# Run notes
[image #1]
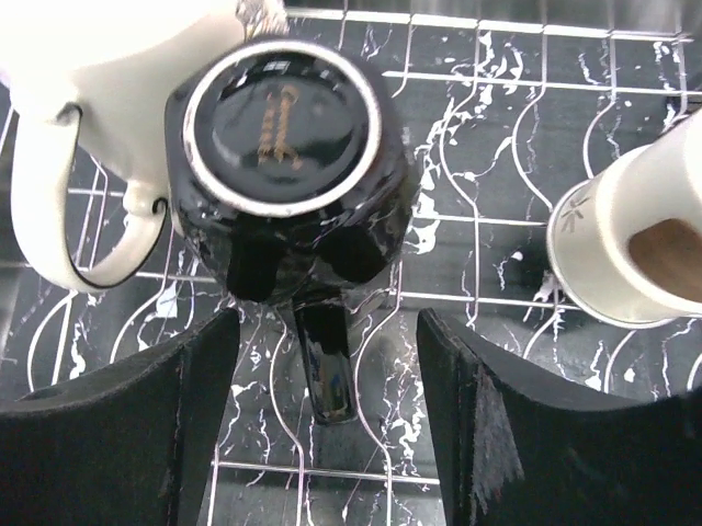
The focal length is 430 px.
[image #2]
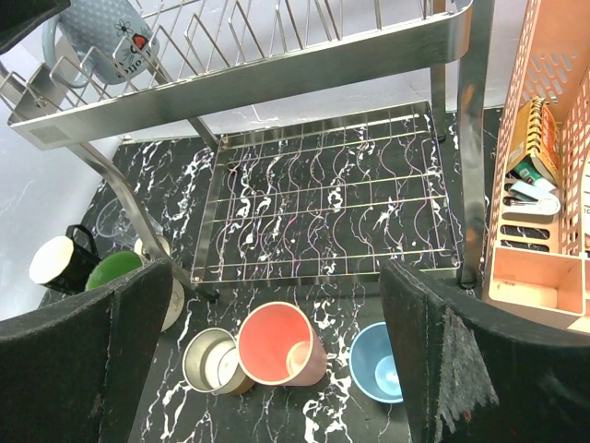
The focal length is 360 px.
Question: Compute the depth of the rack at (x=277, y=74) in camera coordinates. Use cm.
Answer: 23.4

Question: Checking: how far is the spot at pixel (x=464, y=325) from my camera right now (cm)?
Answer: 8.0

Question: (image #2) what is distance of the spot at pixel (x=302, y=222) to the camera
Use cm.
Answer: 60.7

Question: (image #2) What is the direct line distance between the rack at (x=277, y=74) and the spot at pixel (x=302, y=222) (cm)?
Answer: 38.5

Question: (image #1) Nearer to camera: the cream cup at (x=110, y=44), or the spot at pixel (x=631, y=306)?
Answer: cream cup at (x=110, y=44)

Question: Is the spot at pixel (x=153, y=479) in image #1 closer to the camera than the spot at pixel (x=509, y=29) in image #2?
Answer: Yes.

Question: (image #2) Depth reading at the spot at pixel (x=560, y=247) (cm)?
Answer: 45.4

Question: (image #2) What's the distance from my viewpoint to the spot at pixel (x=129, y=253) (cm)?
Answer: 54.8

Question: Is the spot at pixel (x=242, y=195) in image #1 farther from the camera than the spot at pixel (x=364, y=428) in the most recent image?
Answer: No.

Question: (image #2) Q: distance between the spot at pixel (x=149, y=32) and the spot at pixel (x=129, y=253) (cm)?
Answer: 33.0

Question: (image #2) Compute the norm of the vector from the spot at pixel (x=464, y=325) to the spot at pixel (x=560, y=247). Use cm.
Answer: 47.7

